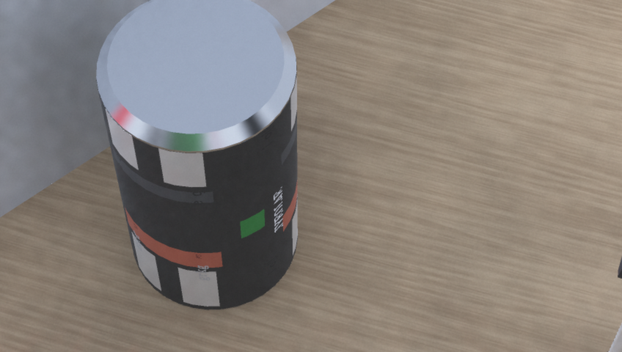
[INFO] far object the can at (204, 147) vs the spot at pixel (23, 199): The spot at pixel (23, 199).
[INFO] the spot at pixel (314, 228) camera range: 55.7 centimeters.
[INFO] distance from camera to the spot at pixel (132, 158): 45.3 centimeters.
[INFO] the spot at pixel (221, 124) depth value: 43.6 centimeters.
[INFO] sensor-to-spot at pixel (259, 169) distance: 45.8 centimeters.
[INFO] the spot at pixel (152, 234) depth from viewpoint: 49.3 centimeters.
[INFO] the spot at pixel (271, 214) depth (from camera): 48.9 centimeters.
